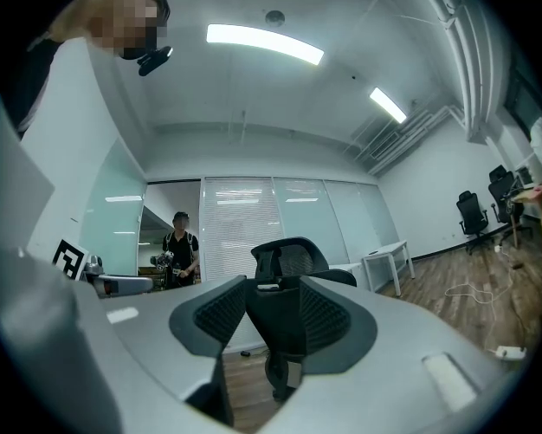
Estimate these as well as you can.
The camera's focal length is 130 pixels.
The distance between the camera and the point at (261, 158) comes out to 2.18 meters.
The photo places the point at (222, 149) at a depth of 2.03 meters.
From the viewpoint of this photo, the point at (165, 246) is 1.40 meters away.
Looking through the camera, the point at (274, 238) is about 1.75 meters away.
